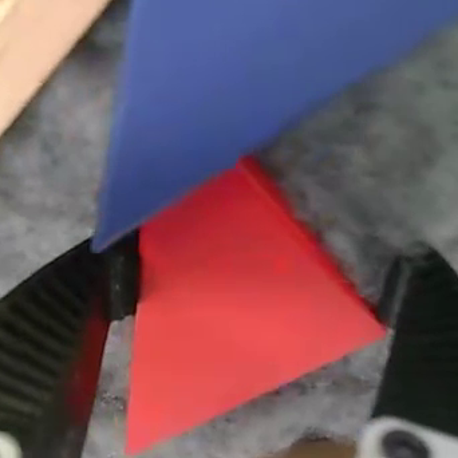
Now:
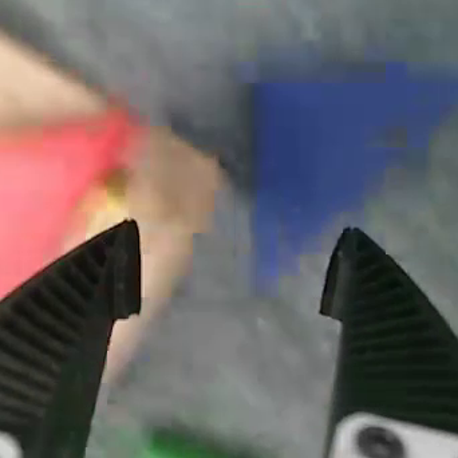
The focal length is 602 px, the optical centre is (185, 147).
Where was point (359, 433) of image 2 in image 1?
on the gripper
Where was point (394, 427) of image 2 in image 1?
on the gripper
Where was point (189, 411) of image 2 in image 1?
hidden
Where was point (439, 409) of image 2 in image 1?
on the gripper
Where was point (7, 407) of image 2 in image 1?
on the gripper
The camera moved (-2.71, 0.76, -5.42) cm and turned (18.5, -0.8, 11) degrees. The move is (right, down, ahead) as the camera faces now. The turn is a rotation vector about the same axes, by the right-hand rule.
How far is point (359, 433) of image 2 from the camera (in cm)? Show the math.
Same point in image 1: it moves with the camera, so can't triangulate
Depth by eye ≈ 7.7 cm
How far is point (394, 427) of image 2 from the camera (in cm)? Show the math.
Same point in image 1: it moves with the camera, so can't triangulate
Depth by eye ≈ 7.8 cm
